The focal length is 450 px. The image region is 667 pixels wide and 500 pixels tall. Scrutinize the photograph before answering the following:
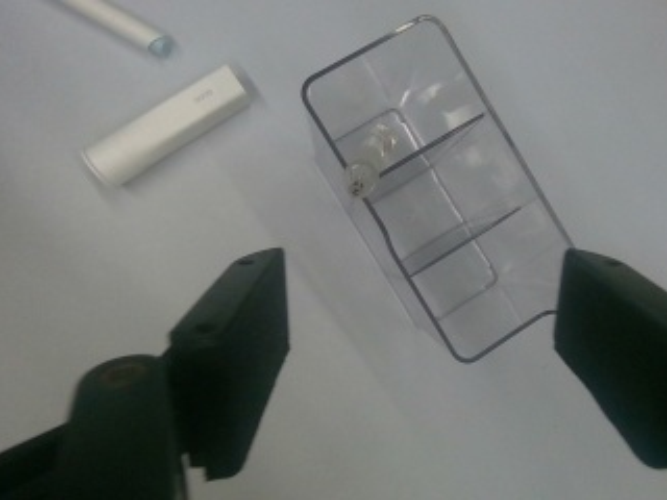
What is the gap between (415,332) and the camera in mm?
269

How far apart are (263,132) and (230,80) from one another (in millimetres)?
34

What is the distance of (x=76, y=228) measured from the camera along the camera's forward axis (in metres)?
0.265

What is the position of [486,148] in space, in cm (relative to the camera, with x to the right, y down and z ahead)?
(6.5, -4.3, 18.7)

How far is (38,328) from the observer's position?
10.38 inches

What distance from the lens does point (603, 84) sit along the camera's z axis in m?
0.274

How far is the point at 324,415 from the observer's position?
266 millimetres

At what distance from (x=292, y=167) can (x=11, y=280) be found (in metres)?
0.166

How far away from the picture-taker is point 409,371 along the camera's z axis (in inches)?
10.55

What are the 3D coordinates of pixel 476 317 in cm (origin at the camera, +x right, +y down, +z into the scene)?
(8.7, 4.1, 26.9)

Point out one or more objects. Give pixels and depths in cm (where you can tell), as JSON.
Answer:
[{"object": "long white pen", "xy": [124, 23], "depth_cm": 25.7}, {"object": "slim pen", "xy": [361, 180], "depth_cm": 16.7}, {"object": "clear plastic organizer", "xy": [474, 259]}, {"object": "short white tube", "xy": [163, 126], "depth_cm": 24.7}]

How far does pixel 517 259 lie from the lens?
24.1cm

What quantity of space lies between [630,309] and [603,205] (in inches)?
9.41

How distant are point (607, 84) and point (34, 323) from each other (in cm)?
37.0

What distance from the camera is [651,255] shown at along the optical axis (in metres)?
0.273
